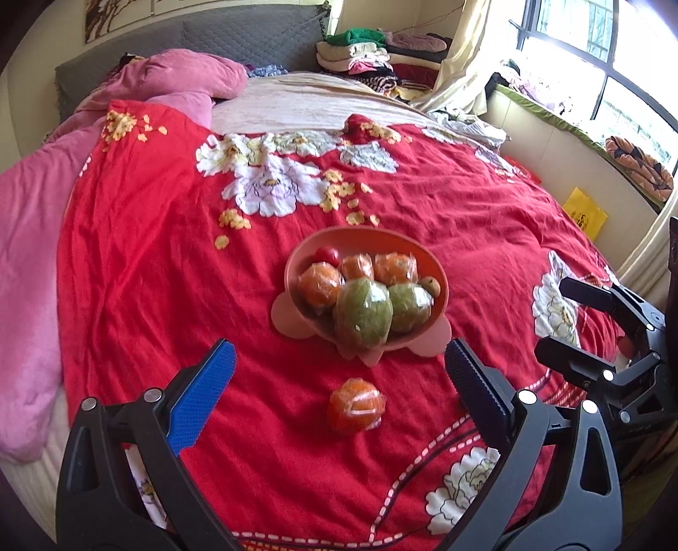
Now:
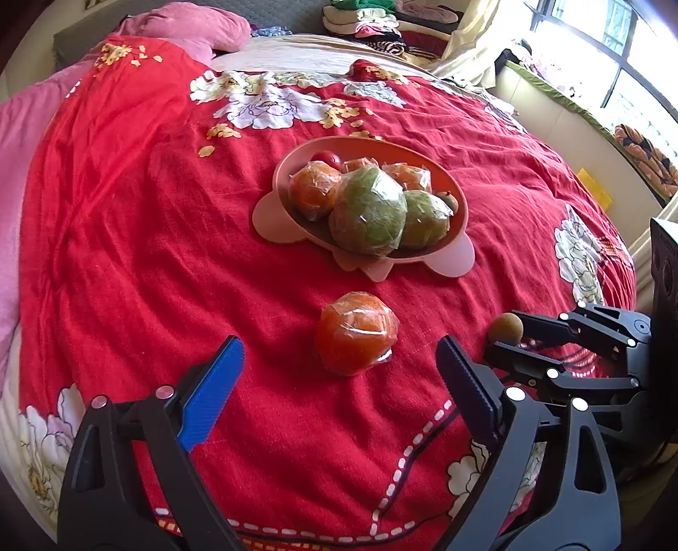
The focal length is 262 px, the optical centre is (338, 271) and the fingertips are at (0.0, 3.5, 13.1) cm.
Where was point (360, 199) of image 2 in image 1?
[355, 312]
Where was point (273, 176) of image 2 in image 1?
[284, 275]
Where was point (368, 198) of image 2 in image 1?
[361, 312]
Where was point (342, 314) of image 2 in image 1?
[344, 403]
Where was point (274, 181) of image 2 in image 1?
[285, 281]
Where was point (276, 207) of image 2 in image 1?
[290, 309]
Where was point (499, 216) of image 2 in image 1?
[479, 289]
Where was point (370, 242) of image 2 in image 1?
[364, 343]
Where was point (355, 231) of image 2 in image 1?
[352, 336]
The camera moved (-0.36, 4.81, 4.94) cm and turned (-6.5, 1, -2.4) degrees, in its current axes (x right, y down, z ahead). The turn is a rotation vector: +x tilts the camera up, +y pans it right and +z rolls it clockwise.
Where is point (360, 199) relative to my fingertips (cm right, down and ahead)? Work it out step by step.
In image 1: (355, 312)
Lens distortion: small
With the camera's turn undone = (355, 312) rotated by (6.5, -1, 2.4) degrees = (349, 283)
Shift in y = 283 − 199 = 84 px
Pixels from centre = 283 − 271 = 12 px
Depth = (focal length × move down − pixels from centre × move ahead) ÷ shift = (262 × 4.81 − 12 × 4.94) ÷ 84 = (1260.22 − 59.28) ÷ 84 = 1200.94 ÷ 84 = 14.3 cm
Right of the camera = (x − centre x) × depth ÷ focal length = (360 − 338) × 14.3 ÷ 262 = 1.2 cm
Down from the camera = (y − centre y) × depth ÷ focal length = (199 − 271) × 14.3 ÷ 262 = -3.9 cm
Offset = (right, down, depth) − fingertips = (1.2, -3.9, 14.3) − (0.0, 3.5, 13.1) = (1.2, -7.4, 1.2) cm
Between the fingers? no
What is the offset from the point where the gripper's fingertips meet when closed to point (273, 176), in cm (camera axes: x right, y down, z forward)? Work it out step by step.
In image 1: (284, 275)
Lens distortion: too large to triangulate
Depth by eye ≈ 18.6 cm
Right of the camera ≈ -5.0 cm
Down from the camera ≈ -7.2 cm
Offset = (right, down, depth) − fingertips = (-5.0, -7.2, 18.6) − (0.0, 3.5, 13.1) = (-5.0, -10.7, 5.5) cm
Between the fingers? no
